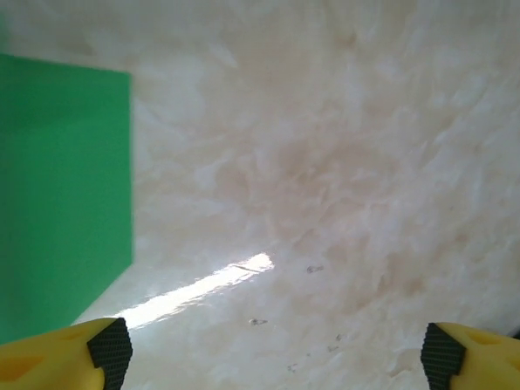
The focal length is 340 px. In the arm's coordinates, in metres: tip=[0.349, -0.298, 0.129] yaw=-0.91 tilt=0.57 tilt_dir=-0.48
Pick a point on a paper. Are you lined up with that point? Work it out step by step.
Paper: pixel (61, 193)
Where the gripper would land: (171, 233)
Gap right in the picture: about -0.050 m
Gap up in the picture: about 0.026 m
Picture right, in the arm's axes = (cos(yaw), sin(yaw)) = (cos(-0.91), sin(-0.91)) = (0.614, -0.790)
Picture up, in the arm's axes = (-sin(yaw), cos(yaw)) = (0.790, 0.614)
Move = gap right * picture right + gap up * picture up = -0.050 * (0.614, -0.790) + 0.026 * (0.790, 0.614) = (-0.010, 0.055) m
New position = tip + move = (0.349, -0.298) + (-0.010, 0.055) = (0.339, -0.243) m
Distance to move = sqrt((-0.010)^2 + 0.055^2) = 0.056 m
Lined up (within 0.02 m)? 0.056 >= 0.02, so no
